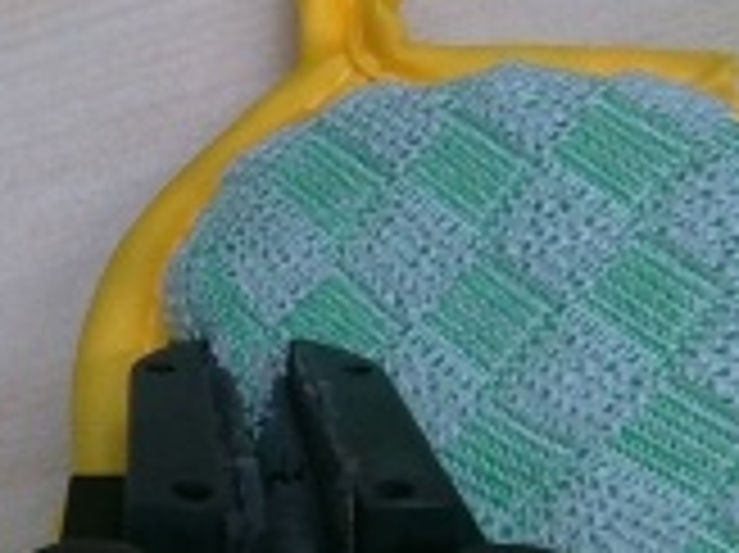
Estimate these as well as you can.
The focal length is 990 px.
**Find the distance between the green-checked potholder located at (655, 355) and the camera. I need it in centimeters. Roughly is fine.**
11 cm

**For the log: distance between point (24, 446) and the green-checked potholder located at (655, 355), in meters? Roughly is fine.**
0.08 m

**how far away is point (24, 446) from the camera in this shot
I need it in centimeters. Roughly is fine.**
13 cm

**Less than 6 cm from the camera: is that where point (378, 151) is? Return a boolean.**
false

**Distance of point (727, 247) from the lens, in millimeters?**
117 mm

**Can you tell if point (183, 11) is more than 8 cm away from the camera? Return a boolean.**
true

